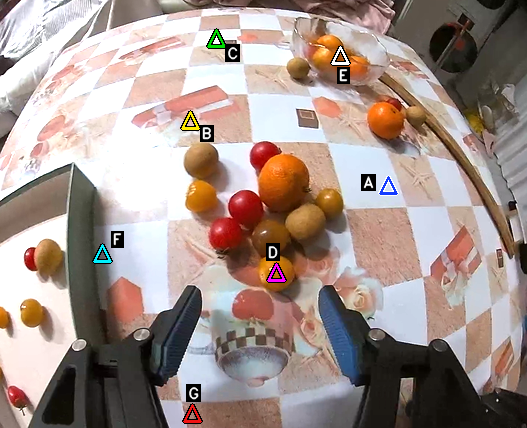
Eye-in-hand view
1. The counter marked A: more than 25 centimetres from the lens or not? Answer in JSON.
{"value": false}
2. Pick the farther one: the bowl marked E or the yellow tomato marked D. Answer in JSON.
{"value": "bowl"}
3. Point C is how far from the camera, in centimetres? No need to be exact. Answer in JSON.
{"value_cm": 25}
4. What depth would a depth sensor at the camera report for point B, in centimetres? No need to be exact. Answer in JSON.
{"value_cm": 19}
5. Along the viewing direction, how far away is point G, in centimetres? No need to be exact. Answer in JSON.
{"value_cm": 10}
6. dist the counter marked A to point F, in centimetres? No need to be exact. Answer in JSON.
{"value_cm": 24}
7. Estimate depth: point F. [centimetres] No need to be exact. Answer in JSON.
{"value_cm": 14}
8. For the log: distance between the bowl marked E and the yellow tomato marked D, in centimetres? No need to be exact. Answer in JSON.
{"value_cm": 24}
